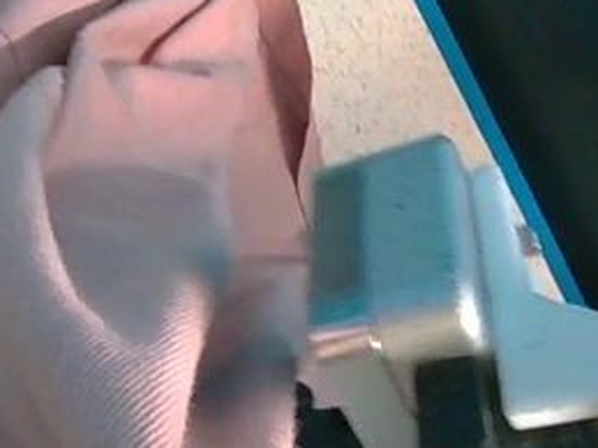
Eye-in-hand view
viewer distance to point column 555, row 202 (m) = 0.70
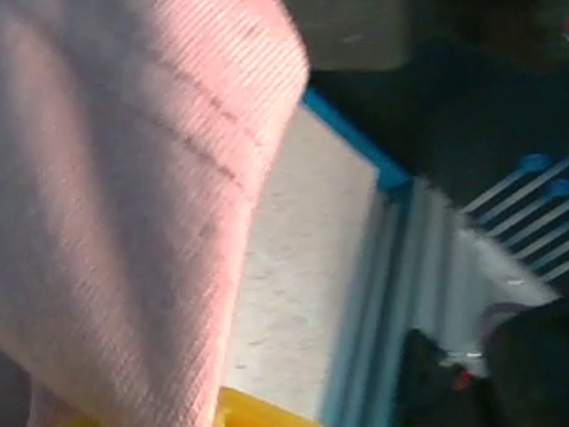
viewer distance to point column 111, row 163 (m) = 0.07
